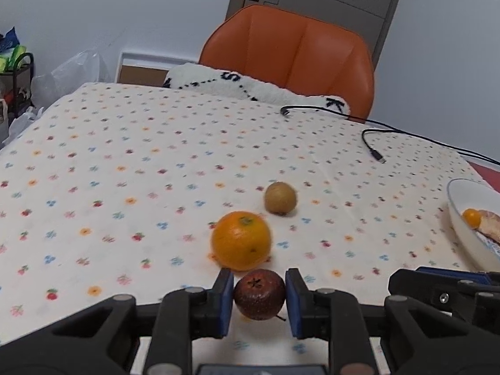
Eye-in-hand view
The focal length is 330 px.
Between the small dark red fruit near (258, 293) and the big orange, which is further from where the shot was taken?
The big orange.
Which is closer: the tabletop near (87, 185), the white plate?
The tabletop.
I'm wondering whether the round brownish-green fruit near (280, 197) is less wide than 6cm.
Yes.
In the real world, how wide is the big orange? A rough figure will do.
4cm.
Please tell me the depth of the orange chair as seen from the camera. A rough figure will do.
87cm.
